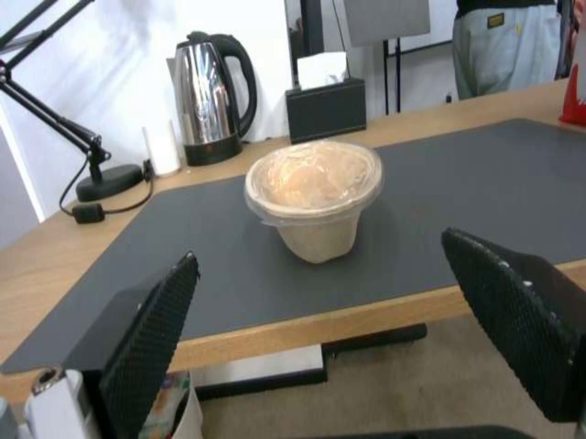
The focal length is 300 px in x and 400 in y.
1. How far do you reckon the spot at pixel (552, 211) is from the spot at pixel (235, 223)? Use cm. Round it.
37 cm
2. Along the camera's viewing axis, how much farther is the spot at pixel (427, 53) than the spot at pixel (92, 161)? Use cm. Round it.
197 cm
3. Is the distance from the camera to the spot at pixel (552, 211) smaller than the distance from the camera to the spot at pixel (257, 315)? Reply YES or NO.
NO
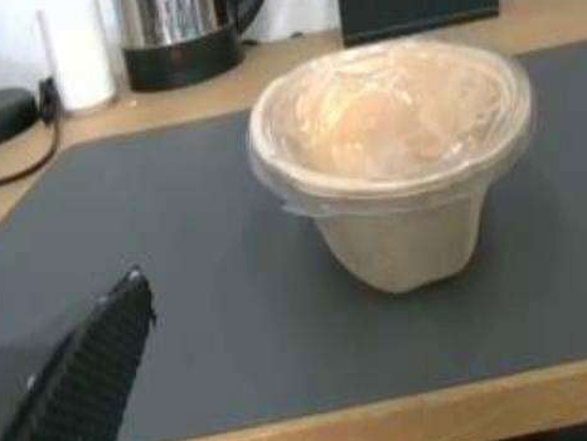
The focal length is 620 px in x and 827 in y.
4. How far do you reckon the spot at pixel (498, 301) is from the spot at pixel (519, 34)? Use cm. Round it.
44 cm
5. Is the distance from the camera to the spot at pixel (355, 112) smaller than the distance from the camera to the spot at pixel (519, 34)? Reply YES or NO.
YES
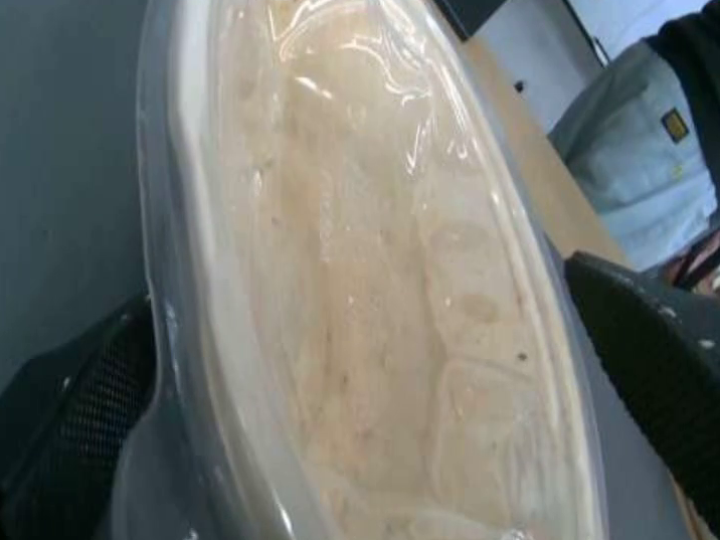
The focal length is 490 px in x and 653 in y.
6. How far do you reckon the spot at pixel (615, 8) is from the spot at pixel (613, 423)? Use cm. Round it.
256 cm
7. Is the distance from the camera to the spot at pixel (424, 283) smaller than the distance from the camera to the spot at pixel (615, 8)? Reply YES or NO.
YES
